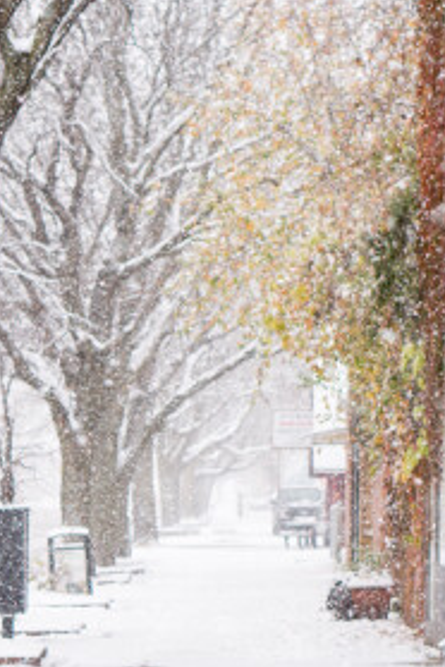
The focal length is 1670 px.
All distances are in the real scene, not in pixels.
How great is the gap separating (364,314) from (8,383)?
462 inches

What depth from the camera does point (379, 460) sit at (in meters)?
21.8

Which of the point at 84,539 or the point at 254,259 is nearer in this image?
the point at 254,259

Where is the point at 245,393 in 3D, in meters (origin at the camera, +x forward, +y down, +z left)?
(65.38, 2.34, -0.89)

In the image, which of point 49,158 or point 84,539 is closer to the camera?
point 84,539

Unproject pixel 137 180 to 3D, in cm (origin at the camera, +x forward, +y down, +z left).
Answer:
(2943, -266, 148)

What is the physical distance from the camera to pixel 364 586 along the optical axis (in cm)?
2194

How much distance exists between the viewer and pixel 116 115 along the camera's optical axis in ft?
98.9

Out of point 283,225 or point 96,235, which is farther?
point 96,235

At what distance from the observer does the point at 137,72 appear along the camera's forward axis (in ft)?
103

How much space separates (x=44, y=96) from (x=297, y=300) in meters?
10.4

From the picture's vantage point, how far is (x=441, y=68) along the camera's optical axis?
18266mm

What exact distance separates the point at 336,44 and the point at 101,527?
13.6 metres

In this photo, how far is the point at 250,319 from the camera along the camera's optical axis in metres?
21.1

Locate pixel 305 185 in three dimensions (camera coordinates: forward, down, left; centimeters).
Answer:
(2047, -179, -100)

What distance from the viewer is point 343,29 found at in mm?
21358

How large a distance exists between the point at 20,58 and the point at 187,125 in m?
10.7

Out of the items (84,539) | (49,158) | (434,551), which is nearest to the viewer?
(434,551)

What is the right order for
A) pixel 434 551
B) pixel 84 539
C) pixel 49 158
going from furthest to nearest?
pixel 49 158 > pixel 84 539 > pixel 434 551

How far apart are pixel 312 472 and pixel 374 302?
3096cm

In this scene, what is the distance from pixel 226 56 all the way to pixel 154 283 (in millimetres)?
5026

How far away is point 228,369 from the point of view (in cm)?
3457

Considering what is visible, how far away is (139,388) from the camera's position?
130 feet
